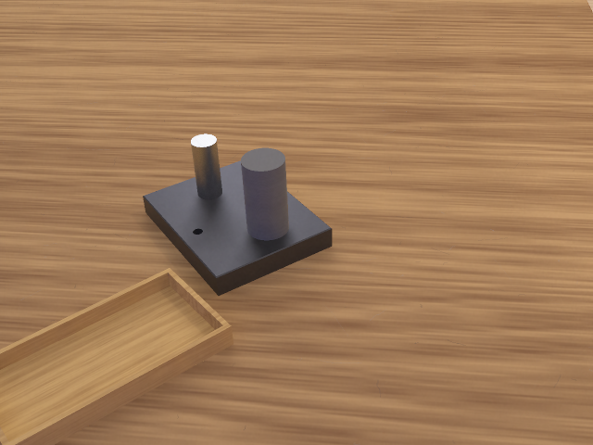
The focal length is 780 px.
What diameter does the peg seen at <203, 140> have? 1.3 cm
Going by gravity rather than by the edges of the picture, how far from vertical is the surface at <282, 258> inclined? 0 deg
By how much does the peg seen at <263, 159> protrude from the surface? 3.9 cm
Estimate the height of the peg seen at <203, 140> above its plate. 3.1 cm
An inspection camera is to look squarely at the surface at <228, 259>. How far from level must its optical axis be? 90 deg
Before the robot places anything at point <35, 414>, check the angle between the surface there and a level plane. 0 deg
